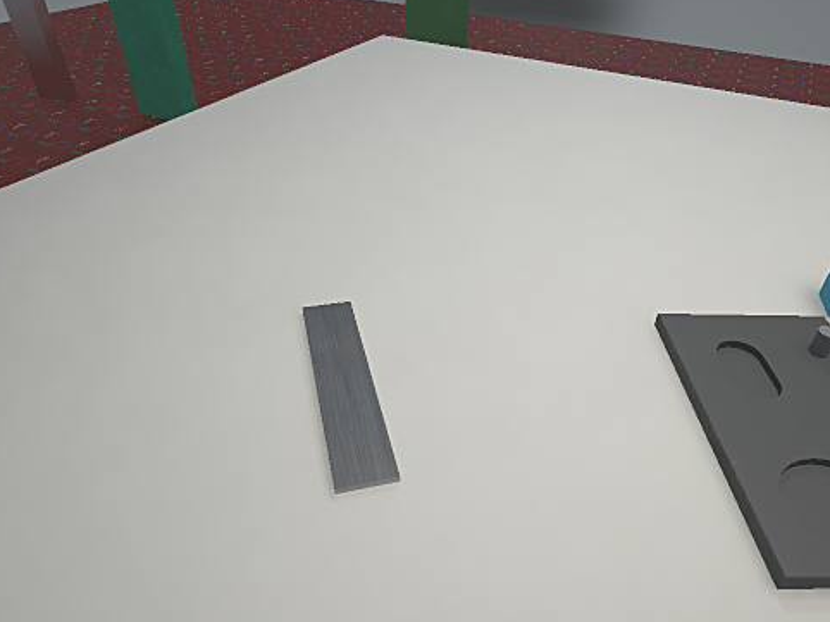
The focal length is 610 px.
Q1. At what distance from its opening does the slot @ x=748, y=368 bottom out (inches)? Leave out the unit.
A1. 0.2

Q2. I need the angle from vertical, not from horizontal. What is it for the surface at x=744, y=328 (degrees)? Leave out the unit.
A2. 90

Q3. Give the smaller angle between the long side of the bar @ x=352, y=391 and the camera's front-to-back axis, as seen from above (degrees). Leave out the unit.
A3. 14

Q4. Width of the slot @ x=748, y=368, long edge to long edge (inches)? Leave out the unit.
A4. 1.0

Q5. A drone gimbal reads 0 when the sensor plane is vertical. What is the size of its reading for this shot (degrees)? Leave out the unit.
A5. 36

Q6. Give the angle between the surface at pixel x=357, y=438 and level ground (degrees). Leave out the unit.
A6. 0

